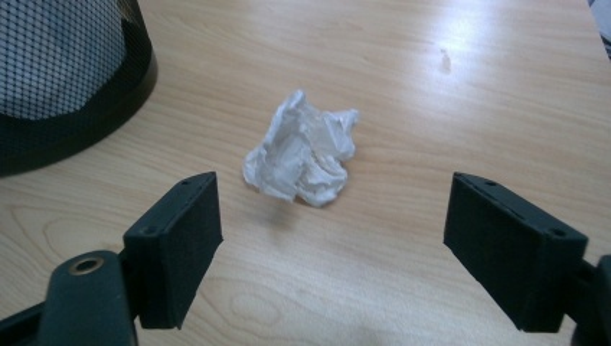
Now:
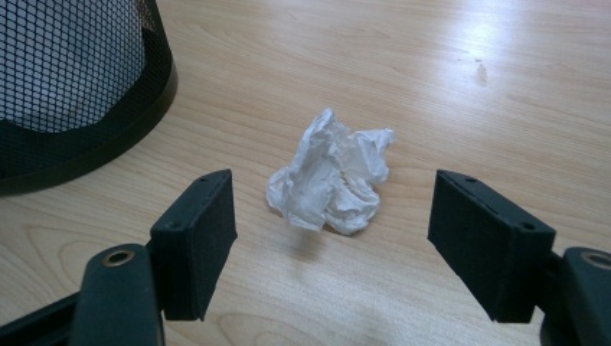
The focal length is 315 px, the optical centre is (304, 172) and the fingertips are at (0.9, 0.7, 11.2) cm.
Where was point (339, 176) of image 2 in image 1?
[310, 153]
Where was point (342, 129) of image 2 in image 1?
[312, 111]
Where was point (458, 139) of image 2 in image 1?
[422, 121]
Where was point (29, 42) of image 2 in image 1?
[12, 26]
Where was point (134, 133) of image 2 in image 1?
[115, 119]
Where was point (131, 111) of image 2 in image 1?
[113, 97]
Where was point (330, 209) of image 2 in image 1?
[302, 183]
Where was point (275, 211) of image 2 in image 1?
[252, 186]
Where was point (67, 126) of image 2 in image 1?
[49, 109]
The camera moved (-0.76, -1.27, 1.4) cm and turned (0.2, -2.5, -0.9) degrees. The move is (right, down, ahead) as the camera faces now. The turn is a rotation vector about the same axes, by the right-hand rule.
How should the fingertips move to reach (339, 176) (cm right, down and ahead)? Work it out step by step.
Same point in image 1: (310, 153)
Lens distortion: small
With the camera's turn undone = (310, 153) rotated by (-0.2, 2.5, 0.9) degrees = (324, 154)
Shift in y = 154 - 176 = -22 px
Pixels from centre = 154 - 172 = -18 px
Depth = (focal length * move down - pixels from centre * move ahead) / shift = (315 * (-1.27) - (-18) * 1.4) / (-22) = (-400.05 - (-25.2)) / (-22) = -374.85 / (-22) = 17.0 cm
Right of the camera = (x - centre x) * depth / focal length = (339 - 304) * 17.0 / 315 = 1.9 cm
Down from the camera = (y - centre y) * depth / focal length = (176 - 172) * 17.0 / 315 = 0.2 cm
Offset = (right, down, depth) - fingertips = (1.9, 0.2, 17.0) - (0.9, 0.7, 11.2) = (1.0, -0.5, 5.8) cm
Between the fingers? no
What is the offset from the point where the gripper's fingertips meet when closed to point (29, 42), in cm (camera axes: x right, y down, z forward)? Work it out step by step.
Same point in image 1: (12, 26)
Lens distortion: small
With the camera's turn undone = (12, 26) rotated by (-0.2, 2.5, 0.9) degrees = (39, 29)
Shift in y = 29 - 42 = -13 px
Pixels from centre = 29 - 172 = -143 px
Depth = (focal length * move down - pixels from centre * move ahead) / shift = (315 * (-1.27) - (-143) * 1.4) / (-13) = (-400.05 - (-200.2)) / (-13) = -199.85 / (-13) = 15.4 cm
Right of the camera ≈ -13.6 cm
Down from the camera ≈ -6.4 cm
Offset = (right, down, depth) - fingertips = (-13.6, -6.4, 15.4) - (0.9, 0.7, 11.2) = (-14.5, -7.1, 4.2) cm
Between the fingers? no
